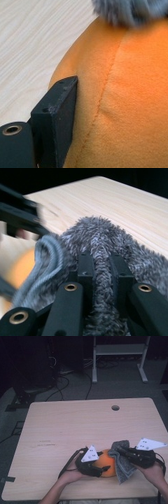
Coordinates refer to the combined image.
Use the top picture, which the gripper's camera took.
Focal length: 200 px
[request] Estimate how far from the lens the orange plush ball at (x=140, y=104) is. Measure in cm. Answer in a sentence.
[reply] The z-distance from the camera to the orange plush ball at (x=140, y=104) is 8.1 cm.
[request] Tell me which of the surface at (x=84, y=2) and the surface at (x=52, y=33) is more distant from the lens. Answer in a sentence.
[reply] Looking at the surface at (x=84, y=2) and the surface at (x=52, y=33), the one further back is the surface at (x=84, y=2).
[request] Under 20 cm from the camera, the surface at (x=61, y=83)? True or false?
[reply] True.
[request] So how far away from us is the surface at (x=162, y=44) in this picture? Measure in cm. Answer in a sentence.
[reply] In this image, the depth of the surface at (x=162, y=44) is roughly 8.8 cm.
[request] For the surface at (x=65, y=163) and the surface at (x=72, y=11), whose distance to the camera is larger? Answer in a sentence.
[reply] Measured from the camera, the farther of the surface at (x=65, y=163) and the surface at (x=72, y=11) is the surface at (x=72, y=11).
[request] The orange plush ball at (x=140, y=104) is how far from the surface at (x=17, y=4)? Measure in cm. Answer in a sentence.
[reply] The distance separating the surface at (x=17, y=4) and the orange plush ball at (x=140, y=104) is roughly 35.3 cm.
